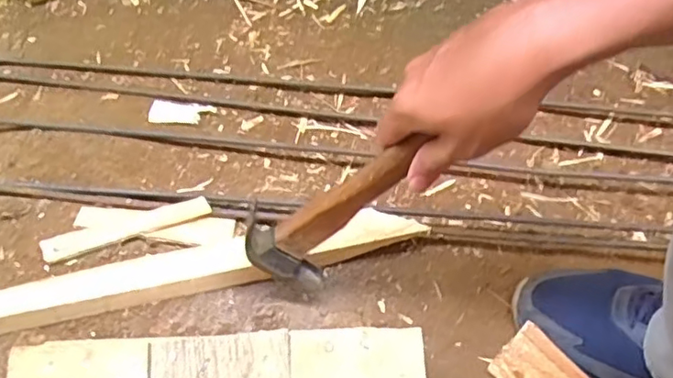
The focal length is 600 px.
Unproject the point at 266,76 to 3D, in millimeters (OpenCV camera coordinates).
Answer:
(-81, -129, 691)

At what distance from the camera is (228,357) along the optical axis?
39.6 centimetres

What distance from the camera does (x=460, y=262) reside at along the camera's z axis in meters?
0.563

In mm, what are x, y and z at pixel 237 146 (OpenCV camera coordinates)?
(-105, -45, 640)

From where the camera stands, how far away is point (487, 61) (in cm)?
32.4

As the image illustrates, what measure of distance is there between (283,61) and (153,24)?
17.3 centimetres

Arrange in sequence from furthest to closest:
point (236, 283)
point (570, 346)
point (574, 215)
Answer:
point (574, 215), point (236, 283), point (570, 346)

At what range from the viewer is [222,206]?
589 mm

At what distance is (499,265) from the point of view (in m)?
0.563

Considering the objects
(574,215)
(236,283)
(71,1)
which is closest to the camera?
(236,283)

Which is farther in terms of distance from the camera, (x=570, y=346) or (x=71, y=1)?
(x=71, y=1)

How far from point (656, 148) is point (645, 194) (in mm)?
59

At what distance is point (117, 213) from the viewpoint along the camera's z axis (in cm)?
57.5

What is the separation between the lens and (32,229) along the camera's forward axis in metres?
0.564

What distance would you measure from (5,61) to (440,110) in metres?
0.589

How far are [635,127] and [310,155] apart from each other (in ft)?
1.144

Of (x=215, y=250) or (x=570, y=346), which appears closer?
(x=570, y=346)

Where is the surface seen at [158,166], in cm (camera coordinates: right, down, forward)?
(-18.6, -2.3, 62.6)

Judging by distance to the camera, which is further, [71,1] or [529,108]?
[71,1]

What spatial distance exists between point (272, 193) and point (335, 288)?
0.432ft

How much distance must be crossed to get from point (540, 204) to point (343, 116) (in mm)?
225

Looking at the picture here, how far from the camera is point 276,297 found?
0.531 meters

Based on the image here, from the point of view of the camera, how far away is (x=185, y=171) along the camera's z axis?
2.055 ft
